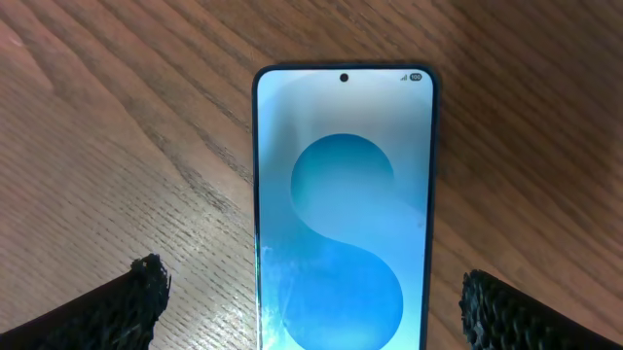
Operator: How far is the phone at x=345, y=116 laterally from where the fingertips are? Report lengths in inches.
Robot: Right: 0.5 inches.
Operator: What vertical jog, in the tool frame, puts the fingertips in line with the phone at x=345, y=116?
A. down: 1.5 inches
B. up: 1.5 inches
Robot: B. up: 1.5 inches
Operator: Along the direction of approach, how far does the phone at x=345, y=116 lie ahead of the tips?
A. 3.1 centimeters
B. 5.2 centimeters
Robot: B. 5.2 centimeters
